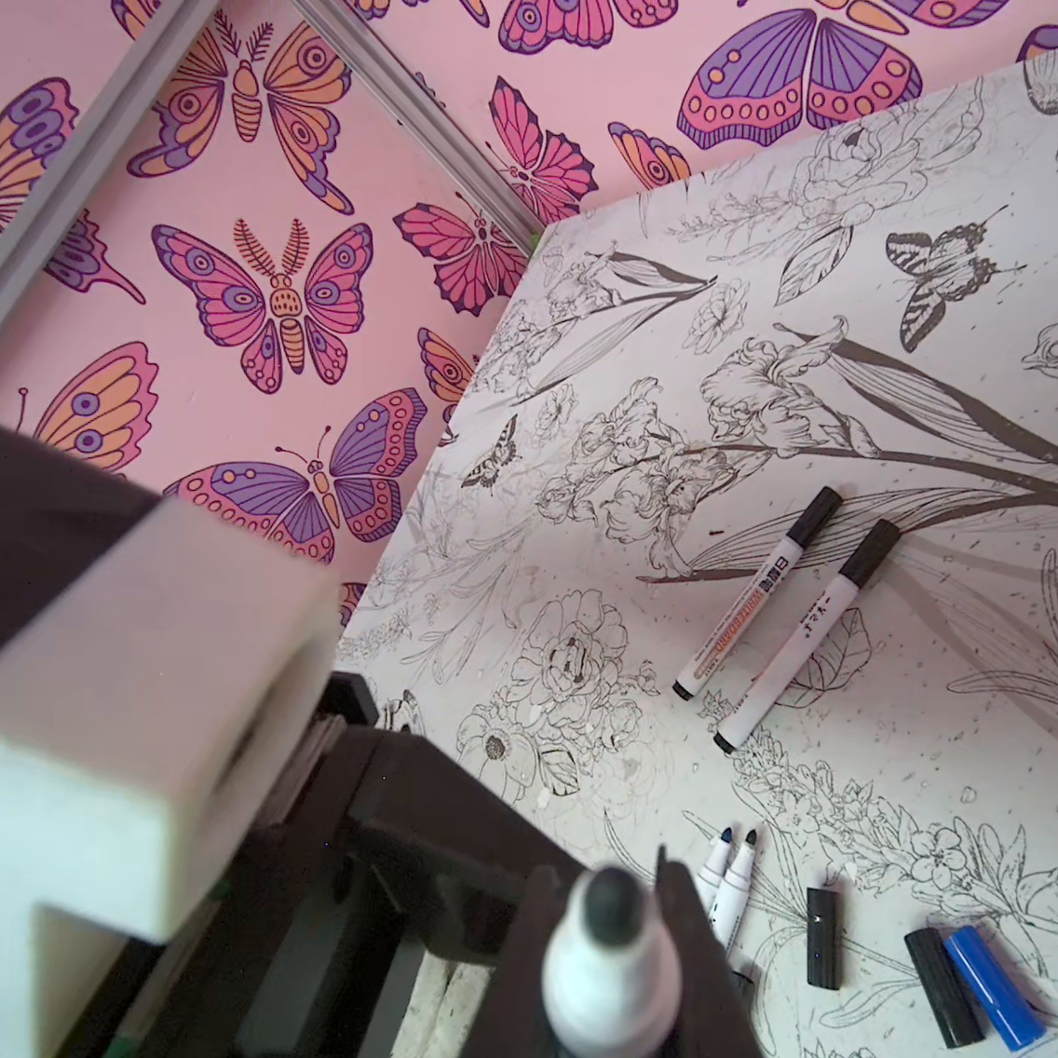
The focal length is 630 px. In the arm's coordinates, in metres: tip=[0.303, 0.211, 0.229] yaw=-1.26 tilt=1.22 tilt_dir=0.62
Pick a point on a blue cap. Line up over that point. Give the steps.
Blue cap: pixel (1008, 1010)
Spot straight below the gripper: (608, 906)
Offset right in the picture ≈ 0.007 m
Offset up in the picture ≈ -0.005 m
Picture right, in the arm's axes = (cos(yaw), sin(yaw)) = (cos(-1.26), sin(-1.26)) = (0.306, -0.952)
Picture up, in the arm's axes = (-sin(yaw), cos(yaw)) = (0.952, 0.306)
Move = offset right · picture right + offset up · picture up = 0.007 · (0.306, -0.952) + (-0.005) · (0.952, 0.306) = (-0.003, -0.008) m
Goal = tip + move = (0.303, 0.211) + (-0.003, -0.008) = (0.300, 0.203) m
Distance to move = √((-0.003)² + (-0.008)²) = 0.009 m
Lined up to begin with (within 0.02 m)? 0.009 < 0.02, so yes
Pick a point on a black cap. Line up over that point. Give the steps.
Black cap: pixel (884, 533)
Spot straight below the gripper: (608, 906)
Offset right in the picture ≈ 0.015 m
Offset up in the picture ≈ 0.180 m
Picture right, in the arm's axes = (cos(yaw), sin(yaw)) = (cos(-1.26), sin(-1.26)) = (0.306, -0.952)
Picture up, in the arm's axes = (-sin(yaw), cos(yaw)) = (0.952, 0.306)
Move = offset right · picture right + offset up · picture up = 0.015 · (0.306, -0.952) + 0.180 · (0.952, 0.306) = (0.176, 0.041) m
Goal = tip + move = (0.303, 0.211) + (0.176, 0.041) = (0.479, 0.252) m
Distance to move = √(0.176² + 0.041²) = 0.181 m
Lined up to begin with (within 0.02 m)? 0.181 ≥ 0.02, so no
